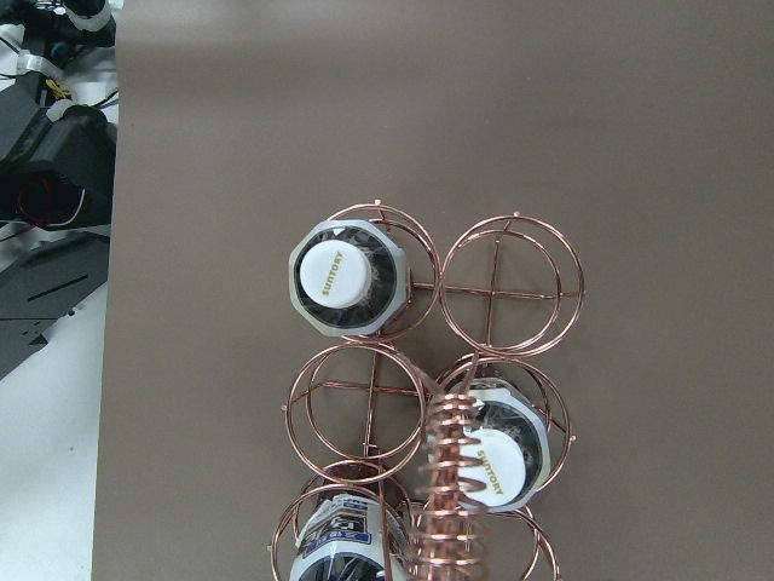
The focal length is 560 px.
How much is the width of the white bottle cap seen at 334,272?
[A] 0.017 m
[B] 0.053 m
[C] 0.030 m
[D] 0.010 m
Answer: C
